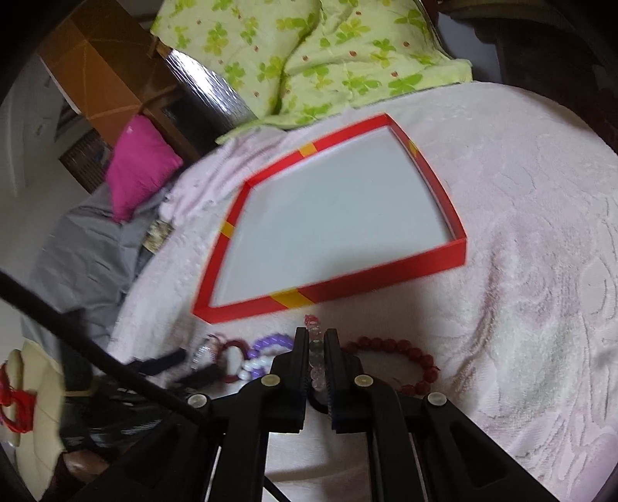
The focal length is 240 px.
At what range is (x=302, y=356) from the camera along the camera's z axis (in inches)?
3.76

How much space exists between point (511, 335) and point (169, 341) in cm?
38.7

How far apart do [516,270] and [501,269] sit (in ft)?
0.04

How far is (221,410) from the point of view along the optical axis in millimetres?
64

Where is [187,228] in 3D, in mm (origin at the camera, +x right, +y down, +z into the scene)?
(-332, -116, 556)

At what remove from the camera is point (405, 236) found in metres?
0.18

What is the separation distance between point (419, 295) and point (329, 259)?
0.09 m

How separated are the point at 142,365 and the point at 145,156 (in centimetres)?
81.3

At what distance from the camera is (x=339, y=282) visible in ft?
0.55

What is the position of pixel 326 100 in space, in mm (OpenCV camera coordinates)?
(36, -478, 533)

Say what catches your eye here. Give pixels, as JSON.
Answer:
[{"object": "dark red bead bracelet", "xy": [401, 363]}]

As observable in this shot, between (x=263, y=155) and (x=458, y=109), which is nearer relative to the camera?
(x=458, y=109)

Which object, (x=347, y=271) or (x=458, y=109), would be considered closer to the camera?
(x=347, y=271)

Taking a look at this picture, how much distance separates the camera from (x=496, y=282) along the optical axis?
0.421 ft

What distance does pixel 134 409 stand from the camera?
111 mm

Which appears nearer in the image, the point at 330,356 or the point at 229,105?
the point at 330,356

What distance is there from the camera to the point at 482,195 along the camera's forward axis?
17.1 cm

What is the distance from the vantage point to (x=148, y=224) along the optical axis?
650 millimetres
